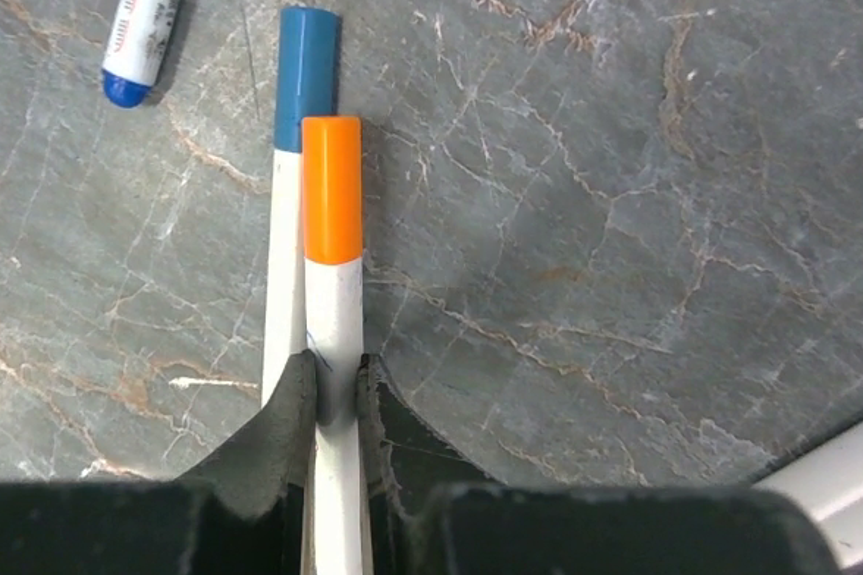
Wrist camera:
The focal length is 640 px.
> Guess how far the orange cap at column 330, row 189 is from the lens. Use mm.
Around 129 millimetres.
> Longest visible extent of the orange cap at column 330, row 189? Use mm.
Around 30 millimetres.
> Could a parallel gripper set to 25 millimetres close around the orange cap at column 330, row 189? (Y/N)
Y.
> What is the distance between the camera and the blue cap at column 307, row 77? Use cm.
Around 13.9 centimetres.
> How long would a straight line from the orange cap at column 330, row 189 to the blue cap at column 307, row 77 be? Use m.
Around 0.029 metres.
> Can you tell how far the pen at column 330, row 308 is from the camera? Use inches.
Around 5.4 inches.
